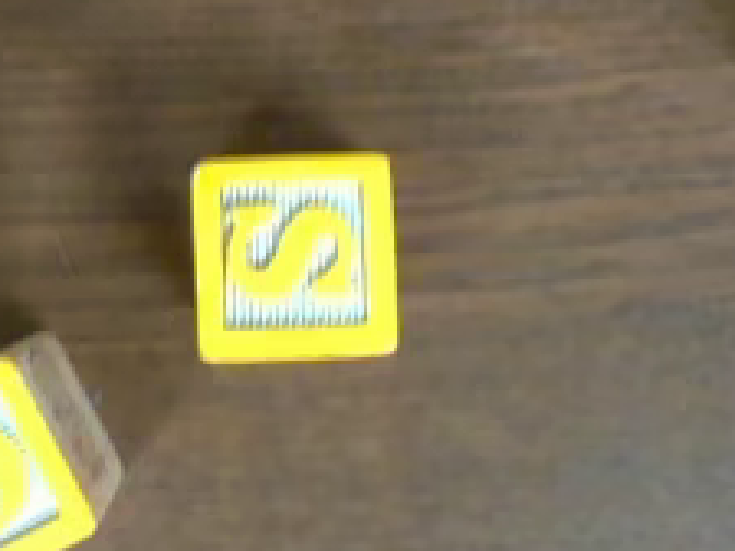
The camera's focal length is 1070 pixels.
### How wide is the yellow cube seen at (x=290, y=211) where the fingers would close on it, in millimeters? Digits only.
30

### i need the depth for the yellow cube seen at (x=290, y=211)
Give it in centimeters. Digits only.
16.5

